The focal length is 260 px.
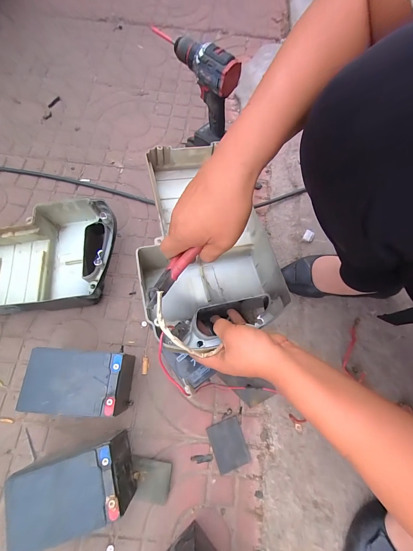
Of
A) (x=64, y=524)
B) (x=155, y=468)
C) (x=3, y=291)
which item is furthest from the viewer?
(x=3, y=291)

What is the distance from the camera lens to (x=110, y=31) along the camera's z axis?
0.859 m

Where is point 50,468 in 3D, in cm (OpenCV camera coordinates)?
(-22.3, 27.5, 37.2)

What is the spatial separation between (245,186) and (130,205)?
1.559 ft

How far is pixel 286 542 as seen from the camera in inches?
16.45

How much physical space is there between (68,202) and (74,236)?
0.083 meters

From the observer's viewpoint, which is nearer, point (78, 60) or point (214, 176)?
point (214, 176)

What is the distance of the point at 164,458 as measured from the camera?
0.464m

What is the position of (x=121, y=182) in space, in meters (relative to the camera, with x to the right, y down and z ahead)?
(-0.220, -0.240, 0.670)

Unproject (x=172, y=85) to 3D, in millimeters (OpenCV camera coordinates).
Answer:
(-106, -586, 803)

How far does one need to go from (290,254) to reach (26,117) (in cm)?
80.5

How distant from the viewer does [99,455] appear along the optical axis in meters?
0.383

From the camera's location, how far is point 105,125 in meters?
0.717

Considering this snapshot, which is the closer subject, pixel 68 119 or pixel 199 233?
pixel 199 233

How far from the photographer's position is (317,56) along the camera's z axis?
232mm

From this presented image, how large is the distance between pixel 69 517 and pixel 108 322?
0.977 feet

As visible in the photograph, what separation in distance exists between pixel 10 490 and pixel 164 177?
1.828ft

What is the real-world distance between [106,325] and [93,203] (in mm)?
253

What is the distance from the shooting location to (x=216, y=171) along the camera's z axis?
0.799ft

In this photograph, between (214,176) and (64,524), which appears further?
(64,524)

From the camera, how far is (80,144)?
703 millimetres

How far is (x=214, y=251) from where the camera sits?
0.888 ft

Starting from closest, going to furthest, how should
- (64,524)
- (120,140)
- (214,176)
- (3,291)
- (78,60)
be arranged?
(214,176)
(64,524)
(3,291)
(120,140)
(78,60)
